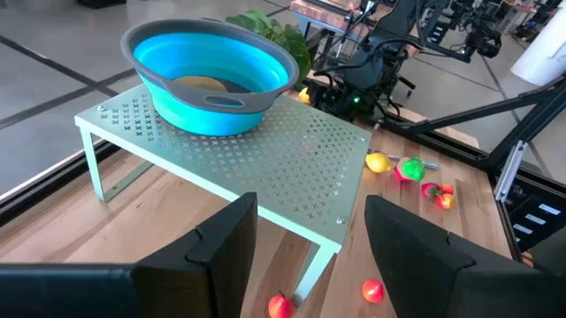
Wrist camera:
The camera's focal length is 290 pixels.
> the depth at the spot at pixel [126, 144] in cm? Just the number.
30.8
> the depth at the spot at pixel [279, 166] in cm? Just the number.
33.5
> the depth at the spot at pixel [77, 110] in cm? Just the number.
174.3
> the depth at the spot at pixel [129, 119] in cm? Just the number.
33.2
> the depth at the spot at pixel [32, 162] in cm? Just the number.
139.6
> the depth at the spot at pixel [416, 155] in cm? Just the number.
71.9
